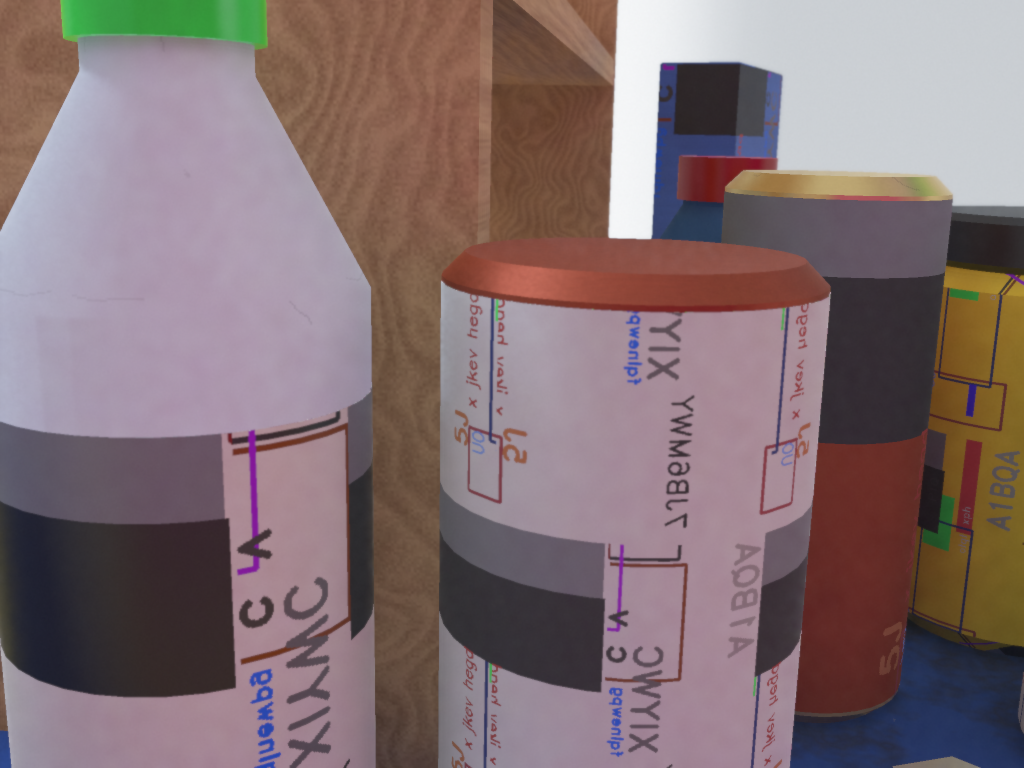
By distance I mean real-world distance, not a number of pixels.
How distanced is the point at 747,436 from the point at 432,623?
0.331 feet

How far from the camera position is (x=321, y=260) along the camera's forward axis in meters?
0.16

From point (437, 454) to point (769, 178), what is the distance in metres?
0.10

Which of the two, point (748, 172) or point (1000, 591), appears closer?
point (748, 172)

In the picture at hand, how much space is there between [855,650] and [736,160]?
0.14 metres

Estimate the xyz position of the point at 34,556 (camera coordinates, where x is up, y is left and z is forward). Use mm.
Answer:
(-25, 69, 157)

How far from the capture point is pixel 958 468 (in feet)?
0.99

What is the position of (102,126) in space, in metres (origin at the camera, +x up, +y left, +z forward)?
(0.037, 0.058, 0.154)

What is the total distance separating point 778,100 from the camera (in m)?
0.54

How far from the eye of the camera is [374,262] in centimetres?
22.1

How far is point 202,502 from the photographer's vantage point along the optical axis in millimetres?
153

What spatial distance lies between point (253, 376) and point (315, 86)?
0.09m

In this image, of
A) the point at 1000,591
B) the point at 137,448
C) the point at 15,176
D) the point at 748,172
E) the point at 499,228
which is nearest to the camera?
the point at 137,448

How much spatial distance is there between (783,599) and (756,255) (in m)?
0.06

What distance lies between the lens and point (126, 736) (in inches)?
6.28

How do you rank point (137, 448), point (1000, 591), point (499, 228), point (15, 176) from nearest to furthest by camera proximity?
point (137, 448)
point (15, 176)
point (1000, 591)
point (499, 228)

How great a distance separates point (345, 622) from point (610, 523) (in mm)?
47

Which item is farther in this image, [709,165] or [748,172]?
[709,165]

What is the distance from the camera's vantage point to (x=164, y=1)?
152 mm

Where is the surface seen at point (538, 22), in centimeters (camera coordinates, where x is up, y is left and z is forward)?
(9.9, -0.7, 29.7)

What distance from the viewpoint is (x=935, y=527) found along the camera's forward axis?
1.016ft

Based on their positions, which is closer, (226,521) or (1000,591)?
(226,521)

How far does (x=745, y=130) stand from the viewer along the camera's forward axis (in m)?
0.48
